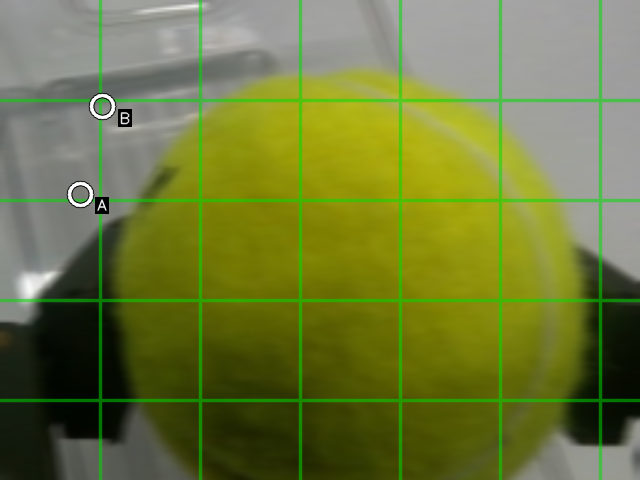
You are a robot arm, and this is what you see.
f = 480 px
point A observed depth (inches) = 6.6
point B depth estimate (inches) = 7.0
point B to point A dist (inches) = 1.4
